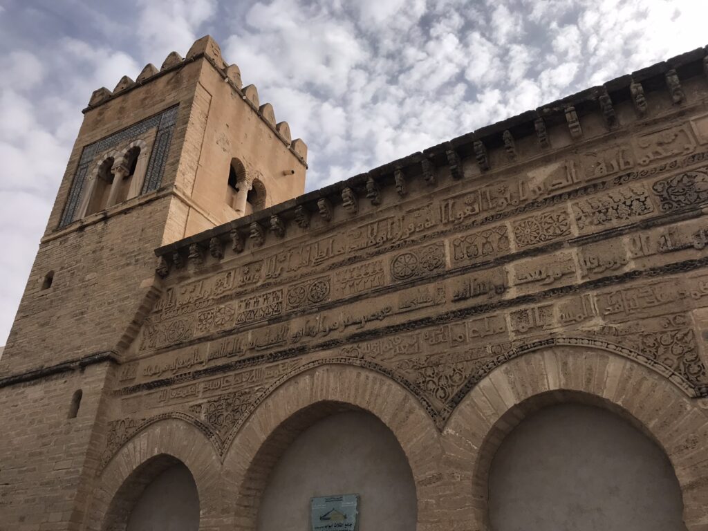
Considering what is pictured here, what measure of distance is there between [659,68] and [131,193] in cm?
631

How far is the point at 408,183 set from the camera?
17.9 feet

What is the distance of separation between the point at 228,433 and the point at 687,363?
368 centimetres

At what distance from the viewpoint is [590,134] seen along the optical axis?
467cm

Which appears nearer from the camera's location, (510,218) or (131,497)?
(510,218)

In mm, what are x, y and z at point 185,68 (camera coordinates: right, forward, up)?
(-2508, 8641, 2931)

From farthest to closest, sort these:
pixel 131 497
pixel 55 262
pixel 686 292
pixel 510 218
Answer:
pixel 55 262 → pixel 131 497 → pixel 510 218 → pixel 686 292

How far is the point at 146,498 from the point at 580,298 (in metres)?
4.59

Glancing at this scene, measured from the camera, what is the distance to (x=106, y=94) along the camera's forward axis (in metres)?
9.45

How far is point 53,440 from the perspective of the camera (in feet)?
20.0

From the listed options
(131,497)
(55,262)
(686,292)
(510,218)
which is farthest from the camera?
(55,262)

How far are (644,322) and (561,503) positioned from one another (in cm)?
132

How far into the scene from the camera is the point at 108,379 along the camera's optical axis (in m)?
6.20

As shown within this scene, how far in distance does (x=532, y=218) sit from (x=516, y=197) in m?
0.27

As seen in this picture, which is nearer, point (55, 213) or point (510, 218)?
point (510, 218)

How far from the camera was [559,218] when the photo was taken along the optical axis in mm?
4480

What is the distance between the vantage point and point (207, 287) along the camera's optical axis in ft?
20.8

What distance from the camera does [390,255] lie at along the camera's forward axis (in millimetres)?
5207

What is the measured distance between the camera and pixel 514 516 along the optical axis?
396 cm

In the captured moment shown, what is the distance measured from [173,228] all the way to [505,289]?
439 centimetres

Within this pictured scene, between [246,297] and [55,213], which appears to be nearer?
[246,297]

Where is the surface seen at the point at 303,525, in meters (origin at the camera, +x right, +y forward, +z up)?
(-0.42, 4.82, -2.16)

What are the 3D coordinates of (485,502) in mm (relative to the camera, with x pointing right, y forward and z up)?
(913, 4020, -1641)
